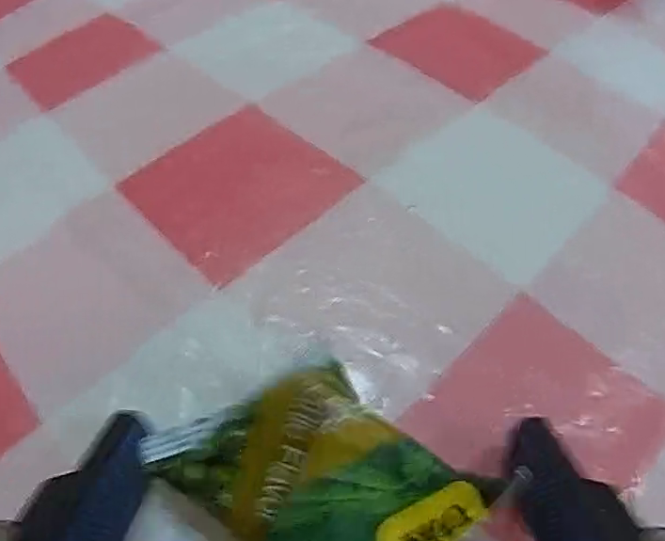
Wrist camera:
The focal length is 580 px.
How far does the green snack packet at (339, 501) sit from the point at (291, 111) (mm)? Leave out the unit.
137
Is the point at (402, 242) located more distant from the camera compared to the point at (563, 487)? Return a boolean.
True
What is the true 3D distance from the point at (563, 487) to the point at (213, 147) (mm)? Leave out the unit.
138
Is the point at (34, 50) farther from the camera than the green snack packet at (339, 501)? Return a boolean.
True
Give the 3D distance separating the point at (34, 50) and the point at (29, 512). Answer in mm. Leave out the unit.
212
